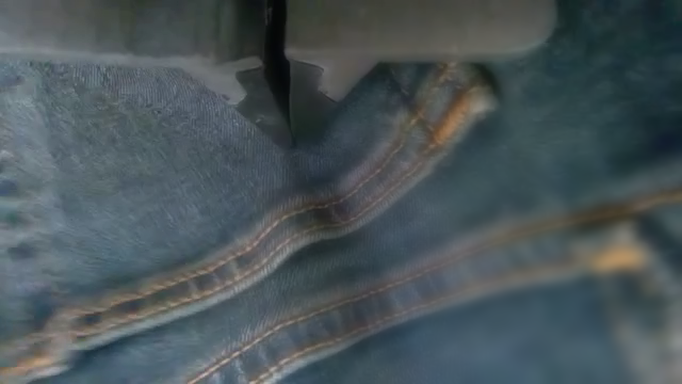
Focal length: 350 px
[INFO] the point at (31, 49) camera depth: 0.04 meters.
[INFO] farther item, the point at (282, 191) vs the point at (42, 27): The point at (282, 191).
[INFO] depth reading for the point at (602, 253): 0.11 meters.
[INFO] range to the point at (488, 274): 0.11 meters.
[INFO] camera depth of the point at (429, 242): 0.11 meters.
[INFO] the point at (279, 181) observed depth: 0.12 meters.
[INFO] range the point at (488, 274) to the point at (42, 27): 0.12 meters.
